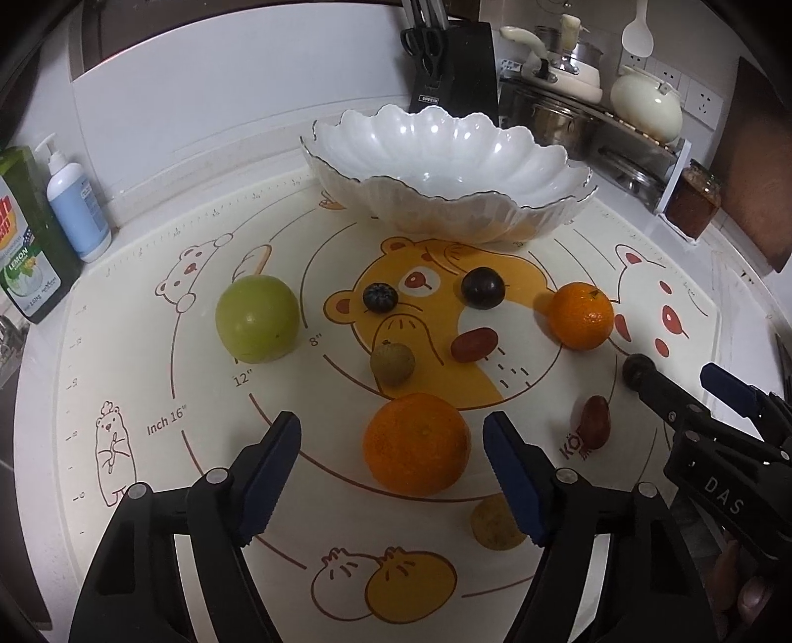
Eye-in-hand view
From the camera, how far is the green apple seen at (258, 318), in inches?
5.5 inches.
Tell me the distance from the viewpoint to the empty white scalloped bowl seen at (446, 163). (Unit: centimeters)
32.8 centimeters.
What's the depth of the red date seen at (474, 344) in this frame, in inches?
6.6 inches.
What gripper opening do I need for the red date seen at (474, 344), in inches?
0.7 inches.
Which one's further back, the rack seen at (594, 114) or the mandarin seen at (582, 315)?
The rack.
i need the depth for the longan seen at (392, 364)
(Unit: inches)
6.1 inches.
